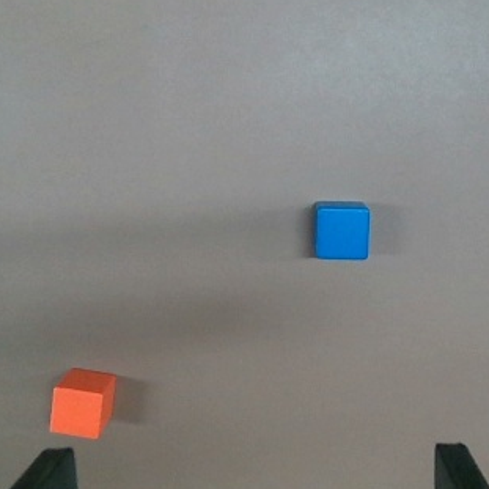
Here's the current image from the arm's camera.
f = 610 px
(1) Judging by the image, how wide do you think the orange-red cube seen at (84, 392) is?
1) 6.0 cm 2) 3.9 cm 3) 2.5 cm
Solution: 1
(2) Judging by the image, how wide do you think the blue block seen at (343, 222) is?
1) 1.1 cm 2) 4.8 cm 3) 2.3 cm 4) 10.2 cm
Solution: 2
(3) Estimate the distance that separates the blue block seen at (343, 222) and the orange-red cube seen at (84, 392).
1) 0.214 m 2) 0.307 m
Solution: 2
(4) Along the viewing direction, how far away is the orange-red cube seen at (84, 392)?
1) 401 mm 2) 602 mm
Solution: 2
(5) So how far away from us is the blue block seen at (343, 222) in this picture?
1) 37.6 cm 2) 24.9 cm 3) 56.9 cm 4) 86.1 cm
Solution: 3
